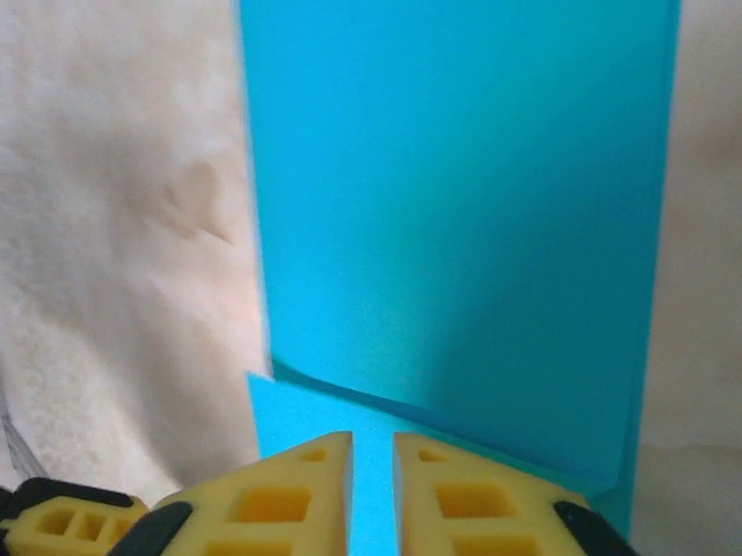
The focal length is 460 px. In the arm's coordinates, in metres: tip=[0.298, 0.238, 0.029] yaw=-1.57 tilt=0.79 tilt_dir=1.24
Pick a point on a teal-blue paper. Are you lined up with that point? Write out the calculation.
Teal-blue paper: at (459, 155)
Where the gripper would land, going straight down: (421, 425)
Error right in the image: about 0.008 m
Error up in the image: about 0.059 m
Image right, in the arm's axes = (cos(yaw), sin(yaw)) = (cos(-1.57), sin(-1.57)) = (0.001, -1.000)
Image up, in the arm's axes = (-sin(yaw), cos(yaw)) = (1.000, 0.001)
Move = error right * image right + error up * image up = 0.008 * (0.001, -1.000) + 0.059 * (1.000, 0.001) = (0.059, -0.008) m
Goal = tip + move = (0.298, 0.238) + (0.059, -0.008) = (0.357, 0.230) m
Length of the move = sqrt(0.059^2 + (-0.008)^2) = 0.060 m
Lined up (within 0.02 m)? 0.060 >= 0.02, so no
